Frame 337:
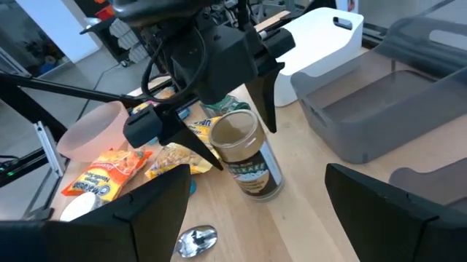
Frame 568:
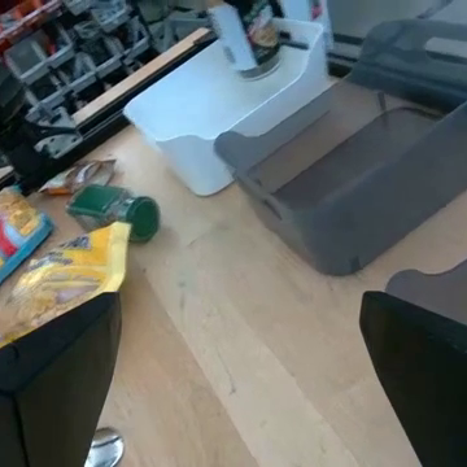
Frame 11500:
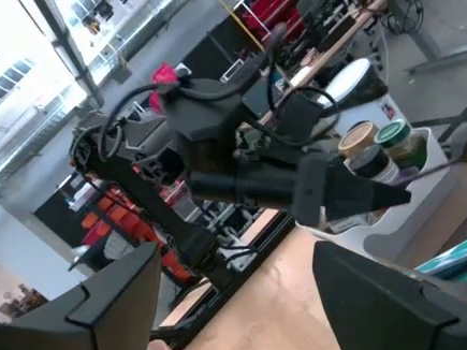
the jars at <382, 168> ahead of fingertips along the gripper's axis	329 mm.
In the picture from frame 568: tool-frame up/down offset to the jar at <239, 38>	96 mm up.
